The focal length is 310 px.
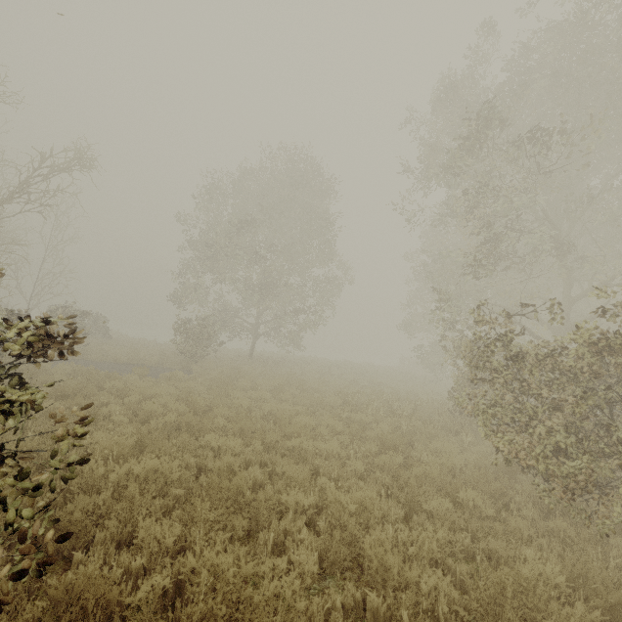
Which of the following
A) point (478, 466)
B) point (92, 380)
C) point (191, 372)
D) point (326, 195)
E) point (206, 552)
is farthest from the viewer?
point (326, 195)

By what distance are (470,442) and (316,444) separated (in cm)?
480

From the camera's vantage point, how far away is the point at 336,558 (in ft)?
12.7

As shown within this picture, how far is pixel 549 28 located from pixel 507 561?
16.1 meters

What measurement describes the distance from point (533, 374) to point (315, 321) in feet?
54.3

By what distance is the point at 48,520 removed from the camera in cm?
337

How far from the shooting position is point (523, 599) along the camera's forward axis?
316cm

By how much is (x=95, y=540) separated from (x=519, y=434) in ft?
21.4

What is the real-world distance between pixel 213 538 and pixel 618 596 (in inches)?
173

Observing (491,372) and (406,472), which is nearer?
(406,472)

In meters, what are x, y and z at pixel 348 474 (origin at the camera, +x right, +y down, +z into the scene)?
(0.71, 3.11, 5.93)

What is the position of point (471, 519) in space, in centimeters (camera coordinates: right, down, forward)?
(270, 351, 525)

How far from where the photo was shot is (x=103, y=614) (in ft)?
8.42

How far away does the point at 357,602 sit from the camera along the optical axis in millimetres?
3370

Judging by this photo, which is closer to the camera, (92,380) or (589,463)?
(589,463)

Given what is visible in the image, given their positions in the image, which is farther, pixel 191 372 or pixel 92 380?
pixel 191 372

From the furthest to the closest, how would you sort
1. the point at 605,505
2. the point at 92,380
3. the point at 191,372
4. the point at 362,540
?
the point at 191,372, the point at 92,380, the point at 605,505, the point at 362,540

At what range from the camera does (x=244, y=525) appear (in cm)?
407

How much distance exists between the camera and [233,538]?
160 inches

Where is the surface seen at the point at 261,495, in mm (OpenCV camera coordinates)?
(-727, 2705, 4585)

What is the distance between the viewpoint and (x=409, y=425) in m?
9.33

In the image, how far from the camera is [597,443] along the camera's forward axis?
17.1ft

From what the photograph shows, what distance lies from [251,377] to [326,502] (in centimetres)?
1128
